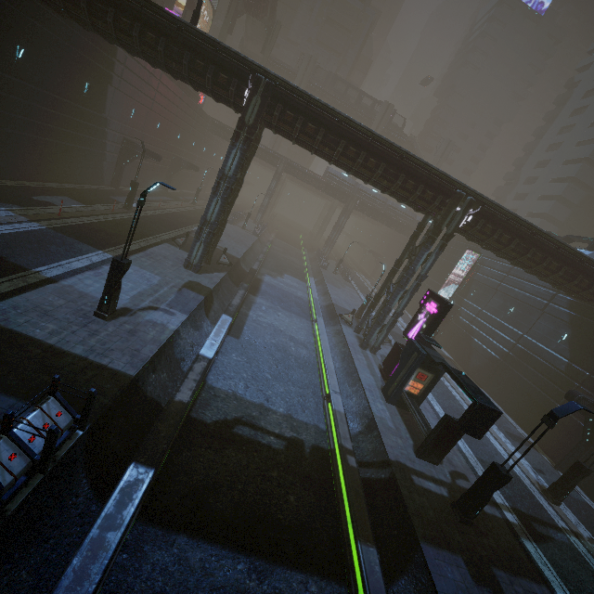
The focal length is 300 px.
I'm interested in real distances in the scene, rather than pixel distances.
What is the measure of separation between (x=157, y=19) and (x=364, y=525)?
23506 millimetres

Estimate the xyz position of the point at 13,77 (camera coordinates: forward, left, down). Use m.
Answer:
(16.62, 15.87, -12.29)

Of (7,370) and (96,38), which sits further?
(96,38)

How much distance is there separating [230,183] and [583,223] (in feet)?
189

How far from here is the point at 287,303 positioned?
26.4 m

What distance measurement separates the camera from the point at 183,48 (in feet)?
51.4

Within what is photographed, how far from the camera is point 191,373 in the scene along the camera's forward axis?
1152cm

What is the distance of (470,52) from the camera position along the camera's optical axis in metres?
68.1

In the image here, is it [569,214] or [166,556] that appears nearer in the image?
[166,556]

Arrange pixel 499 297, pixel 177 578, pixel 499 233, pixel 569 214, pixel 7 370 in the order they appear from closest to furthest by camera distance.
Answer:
pixel 177 578
pixel 7 370
pixel 499 233
pixel 499 297
pixel 569 214

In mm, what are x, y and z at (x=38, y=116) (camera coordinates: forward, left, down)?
(18984, 16522, -11539)

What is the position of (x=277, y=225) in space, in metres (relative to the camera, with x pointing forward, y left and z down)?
(70.19, 4.50, -16.78)

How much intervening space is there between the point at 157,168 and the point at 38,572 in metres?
40.0

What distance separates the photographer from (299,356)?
1845 cm

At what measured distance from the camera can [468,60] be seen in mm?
66188

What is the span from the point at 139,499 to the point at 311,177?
166 ft

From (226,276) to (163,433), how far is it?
1532cm

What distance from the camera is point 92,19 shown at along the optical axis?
15.3m

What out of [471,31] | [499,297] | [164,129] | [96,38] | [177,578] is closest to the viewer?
[177,578]

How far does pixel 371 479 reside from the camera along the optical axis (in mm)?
11484

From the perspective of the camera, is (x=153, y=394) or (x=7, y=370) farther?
(x=153, y=394)

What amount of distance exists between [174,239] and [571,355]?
3067 cm

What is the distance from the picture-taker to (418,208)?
19.2 m
